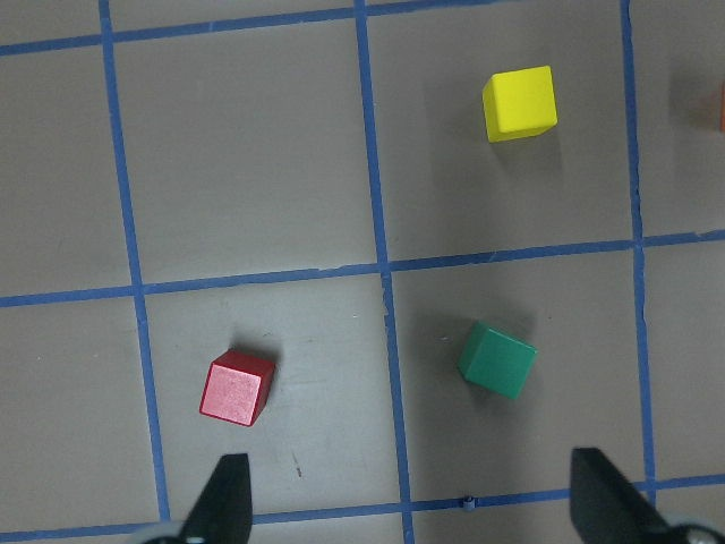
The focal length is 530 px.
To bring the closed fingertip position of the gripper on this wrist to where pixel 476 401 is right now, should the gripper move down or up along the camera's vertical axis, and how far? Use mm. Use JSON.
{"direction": "down", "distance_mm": 66}

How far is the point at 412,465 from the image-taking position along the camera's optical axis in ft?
1.69

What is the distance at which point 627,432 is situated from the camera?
50.9cm

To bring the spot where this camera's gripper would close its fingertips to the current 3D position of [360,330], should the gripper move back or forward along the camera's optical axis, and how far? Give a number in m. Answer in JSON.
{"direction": "forward", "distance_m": 0.345}

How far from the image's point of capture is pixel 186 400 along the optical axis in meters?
0.51

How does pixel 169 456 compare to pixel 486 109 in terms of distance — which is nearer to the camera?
pixel 486 109

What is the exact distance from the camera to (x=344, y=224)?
498mm

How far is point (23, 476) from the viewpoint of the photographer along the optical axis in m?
0.52

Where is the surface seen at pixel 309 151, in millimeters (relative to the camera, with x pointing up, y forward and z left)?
(115, 494, 52)

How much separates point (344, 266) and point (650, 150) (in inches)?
12.06

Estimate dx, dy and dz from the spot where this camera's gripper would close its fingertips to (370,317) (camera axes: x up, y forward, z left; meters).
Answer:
(0.015, 0.344, 0.007)

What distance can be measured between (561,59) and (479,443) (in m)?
0.37

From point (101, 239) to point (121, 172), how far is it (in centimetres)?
6.7

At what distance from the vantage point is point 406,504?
20.30 inches

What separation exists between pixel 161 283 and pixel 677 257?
1.616 ft

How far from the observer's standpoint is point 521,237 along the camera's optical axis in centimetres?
49.7

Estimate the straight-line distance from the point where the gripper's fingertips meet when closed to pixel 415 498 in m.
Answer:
0.39

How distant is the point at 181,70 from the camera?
490mm

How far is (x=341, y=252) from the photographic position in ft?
1.64

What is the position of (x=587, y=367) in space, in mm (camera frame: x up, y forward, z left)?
(-90, 505, -213)

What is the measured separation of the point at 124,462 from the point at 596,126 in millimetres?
558

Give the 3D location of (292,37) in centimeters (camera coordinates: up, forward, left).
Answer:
(21.9, 48.7, 6.7)

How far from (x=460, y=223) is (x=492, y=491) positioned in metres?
0.26

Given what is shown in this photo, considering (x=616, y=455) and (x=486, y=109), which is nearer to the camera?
(x=486, y=109)
